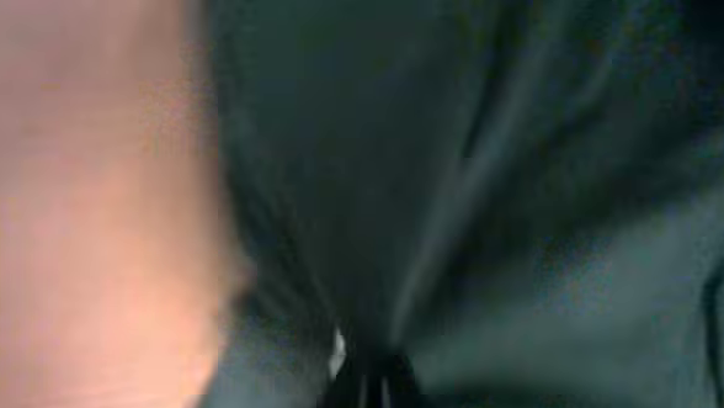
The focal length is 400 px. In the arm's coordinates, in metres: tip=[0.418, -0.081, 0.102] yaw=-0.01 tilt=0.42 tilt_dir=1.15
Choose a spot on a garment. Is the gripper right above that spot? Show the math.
Garment: pixel (496, 153)
Where the gripper would land: (336, 282)
Gap right in the image ≈ 0.085 m
Gap up in the image ≈ 0.065 m
Image right, in the arm's axes = (cos(yaw), sin(yaw)) = (cos(-0.01), sin(-0.01)) = (1.000, -0.010)
Image up, in the arm's axes = (-sin(yaw), cos(yaw)) = (0.010, 1.000)
Move = gap right × image right + gap up × image up = 0.085 × (1.000, -0.010) + 0.065 × (0.010, 1.000) = (0.086, 0.064) m
New position = tip + move = (0.418, -0.081) + (0.086, 0.064) = (0.504, -0.017) m
Length of the move = √(0.086² + 0.064²) = 0.107 m
Lined up (within 0.02 m)? 0.107 ≥ 0.02, so no
